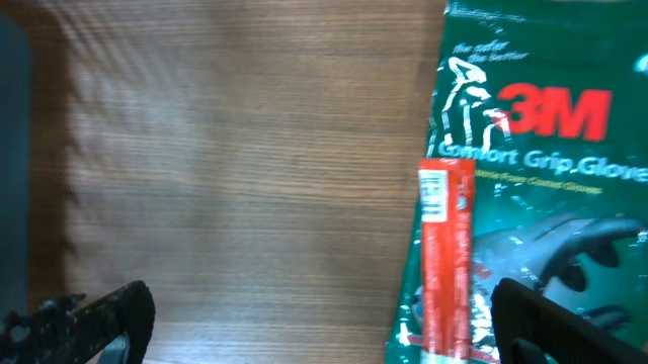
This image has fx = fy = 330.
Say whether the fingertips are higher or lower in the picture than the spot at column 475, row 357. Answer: higher
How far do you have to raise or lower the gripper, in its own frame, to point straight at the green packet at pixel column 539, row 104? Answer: 1.1 inches up
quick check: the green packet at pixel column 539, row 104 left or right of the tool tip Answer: right
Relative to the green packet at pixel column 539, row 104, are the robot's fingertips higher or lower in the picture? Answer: lower
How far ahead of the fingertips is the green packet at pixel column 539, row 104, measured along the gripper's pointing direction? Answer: 4.8 inches
